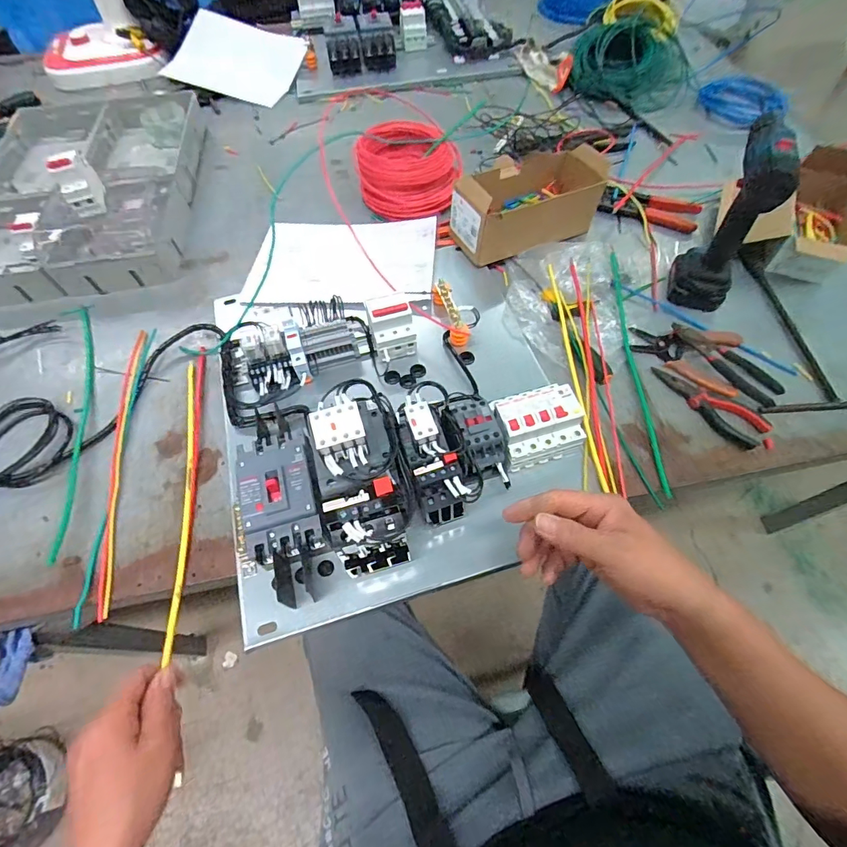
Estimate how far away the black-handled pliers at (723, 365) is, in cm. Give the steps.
Edges: (675, 323), (774, 406)
True span across the line of sight ≈ 17.4 cm
Span in the image = sqrt((774 - 675)^2 + (406 - 323)^2) = 129 px
Focal length ≈ 450 px
Depth = focal length * true span / span in the image = 450 * 17.4 / 129 = 60.7 cm
